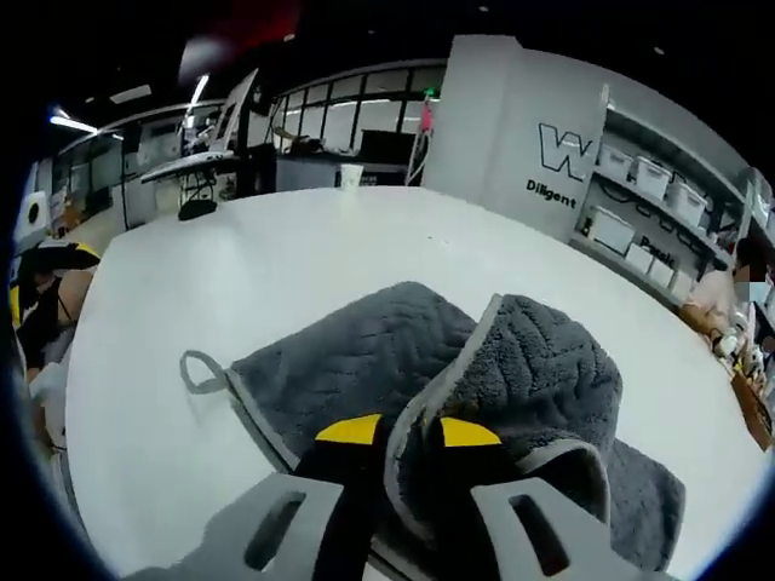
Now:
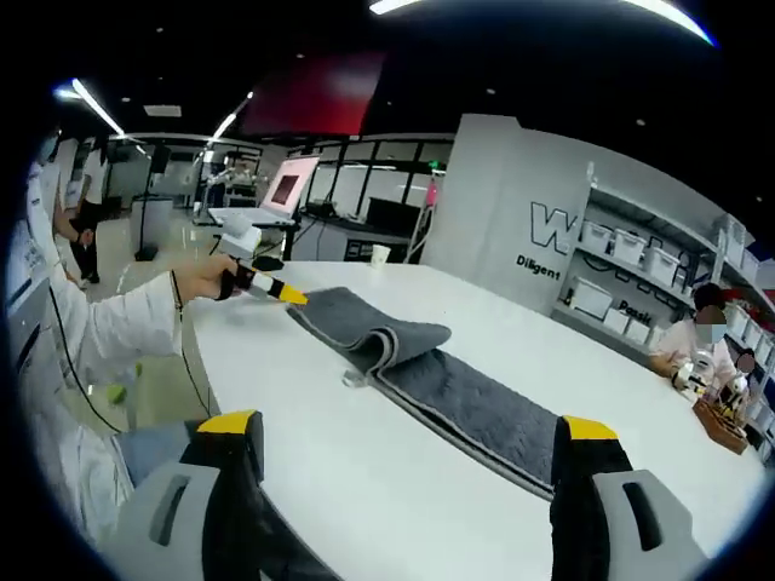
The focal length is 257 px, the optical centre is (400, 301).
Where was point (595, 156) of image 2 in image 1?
[609, 81]
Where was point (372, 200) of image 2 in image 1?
[365, 132]
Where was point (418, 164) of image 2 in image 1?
[411, 93]
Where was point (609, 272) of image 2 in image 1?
[630, 205]
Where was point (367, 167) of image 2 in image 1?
[357, 102]
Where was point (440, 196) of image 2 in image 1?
[436, 121]
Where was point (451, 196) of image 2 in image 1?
[448, 120]
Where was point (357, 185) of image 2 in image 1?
[348, 120]
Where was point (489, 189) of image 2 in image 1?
[491, 110]
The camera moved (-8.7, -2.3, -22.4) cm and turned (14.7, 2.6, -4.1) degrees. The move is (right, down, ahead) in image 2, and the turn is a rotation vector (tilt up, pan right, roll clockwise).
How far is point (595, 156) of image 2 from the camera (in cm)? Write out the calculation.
In image 1: (609, 81)
Lens distortion: too large to triangulate
Depth by eye ~ 189.0 cm
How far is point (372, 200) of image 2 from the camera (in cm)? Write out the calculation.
In image 1: (365, 132)
Lens distortion: too large to triangulate
Depth by eye ~ 400.3 cm
